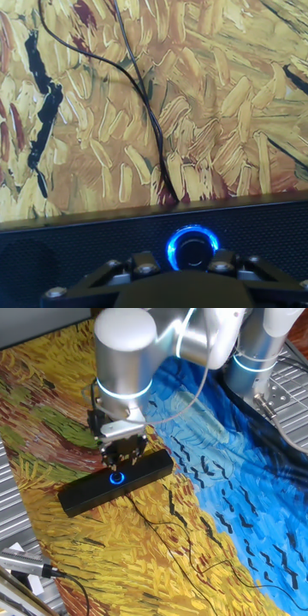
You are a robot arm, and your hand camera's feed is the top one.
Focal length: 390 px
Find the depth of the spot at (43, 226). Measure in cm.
Depth: 27.2cm.
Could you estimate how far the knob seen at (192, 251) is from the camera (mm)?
I'd say 261mm.
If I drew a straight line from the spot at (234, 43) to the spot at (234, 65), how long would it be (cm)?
~2.0cm
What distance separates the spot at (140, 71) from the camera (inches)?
Approximately 13.0in.
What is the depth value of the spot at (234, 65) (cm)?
The depth is 32.8cm.
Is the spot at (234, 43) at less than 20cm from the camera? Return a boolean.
False
